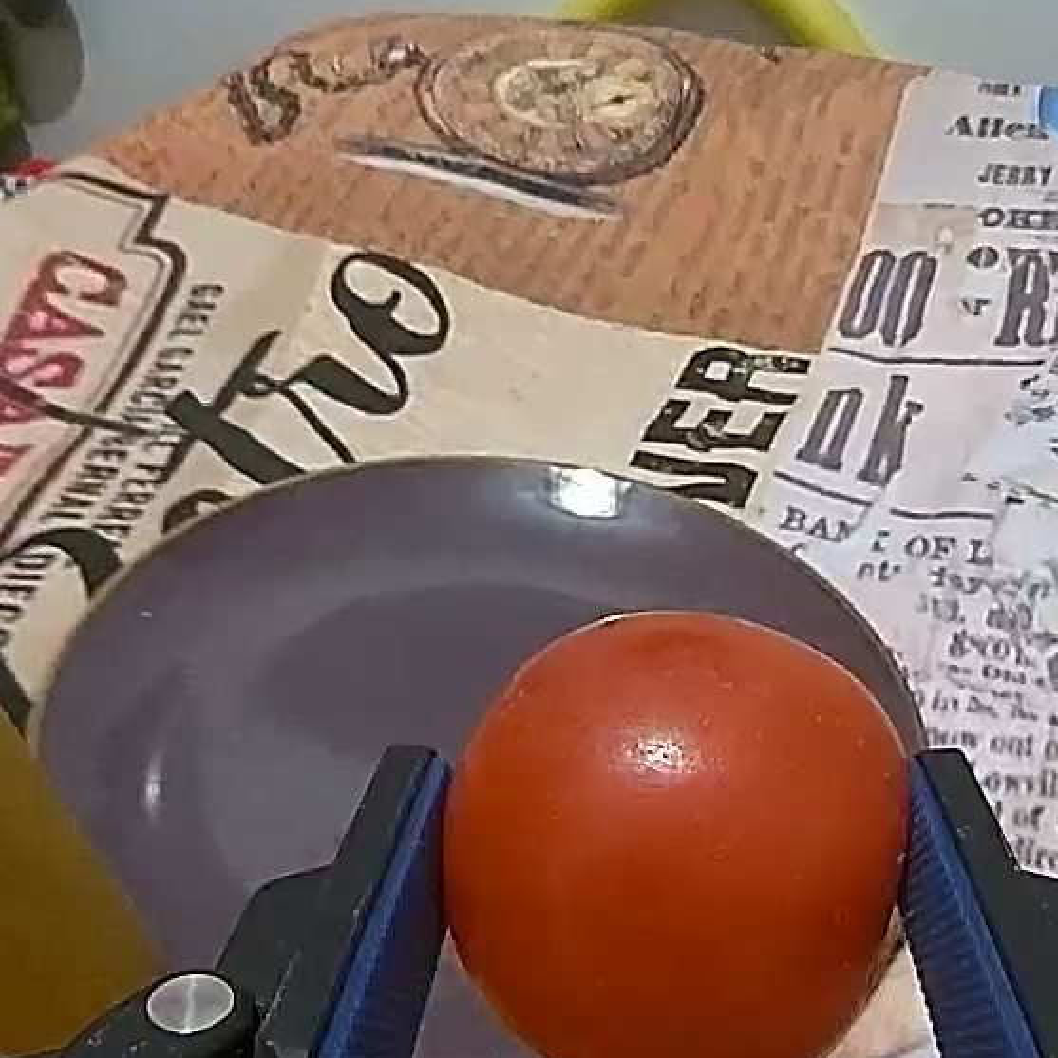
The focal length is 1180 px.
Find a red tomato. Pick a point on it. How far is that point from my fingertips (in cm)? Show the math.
Where the fingertips would meet: at (674, 822), depth ≈ 12.9 cm
Red tomato: at (682, 802), depth ≈ 10.1 cm
Forward = object depth - fingertip depth = 10.1 - 12.9 = -2.8 cm
Right of the fingertips ≈ 0.0 cm
Down from the fingertips ≈ -1.0 cm
Total distance = √(forward² + right² + down²) = √((-2.8)² + 0.0² + (-1.0)²) = 3.0 cm
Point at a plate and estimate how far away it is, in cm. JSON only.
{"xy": [228, 692], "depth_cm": 25.8}
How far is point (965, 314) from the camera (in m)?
0.407
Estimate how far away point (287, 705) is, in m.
0.262
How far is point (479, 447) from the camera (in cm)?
37.0
